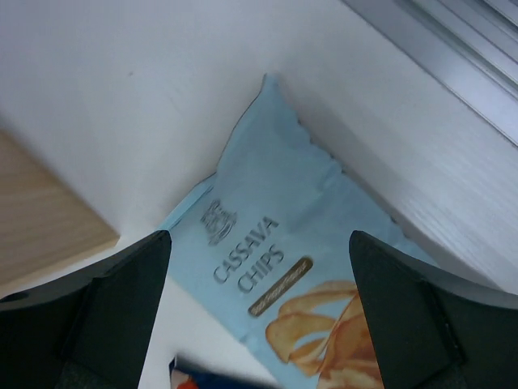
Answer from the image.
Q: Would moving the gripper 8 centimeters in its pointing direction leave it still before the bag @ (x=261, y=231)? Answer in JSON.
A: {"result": false}
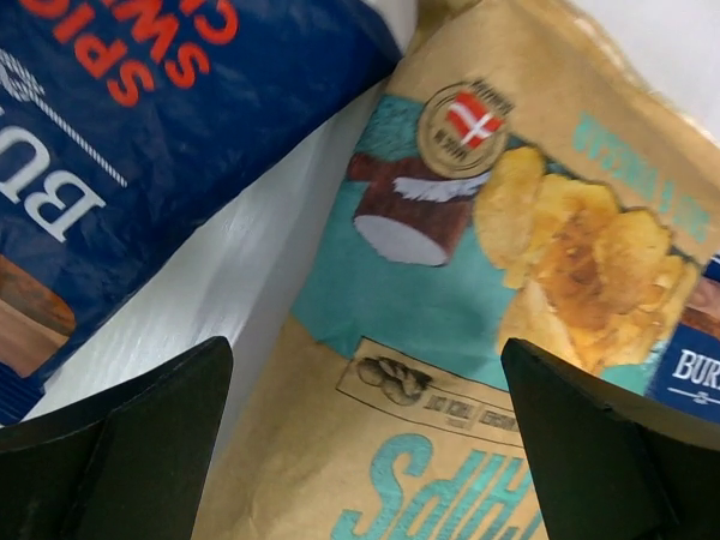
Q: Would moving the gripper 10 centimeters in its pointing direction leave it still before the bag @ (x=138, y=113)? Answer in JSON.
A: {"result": false}
